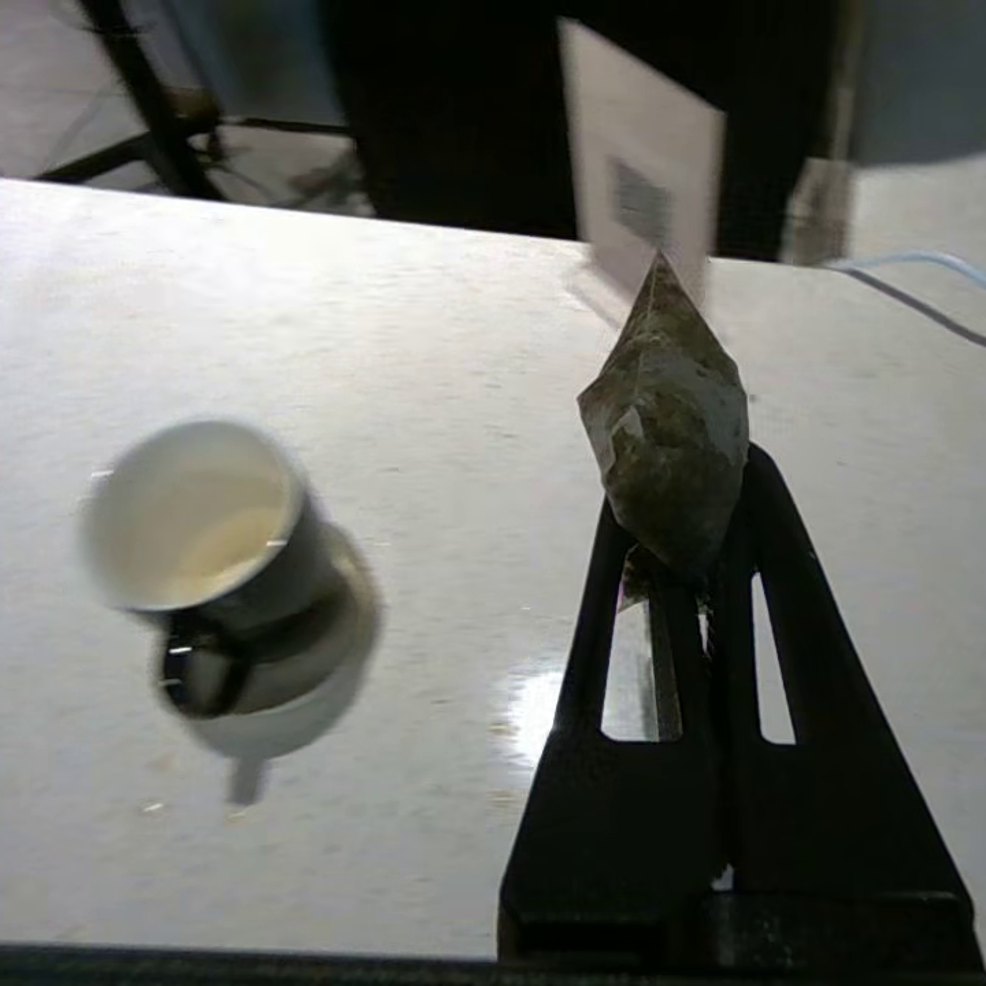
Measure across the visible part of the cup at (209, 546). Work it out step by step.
Real span ~ 13.0 cm
Edge pixels: (145, 440), (300, 695)
Span in pixels = sqrt((300 - 145)**2 + (695 - 440)**2) = 298 px
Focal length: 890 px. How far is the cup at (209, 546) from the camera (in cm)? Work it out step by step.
Distance from the camera = focal length * real span / span in pixels = 890 * 13.0 / 298 = 38.8 cm
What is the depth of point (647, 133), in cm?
42.6
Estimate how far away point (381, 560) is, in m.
0.438
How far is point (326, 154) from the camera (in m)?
1.846
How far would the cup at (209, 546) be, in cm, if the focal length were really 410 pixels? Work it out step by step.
Distance from the camera = focal length * real span / span in pixels = 410 * 13.0 / 298 = 17.9 cm
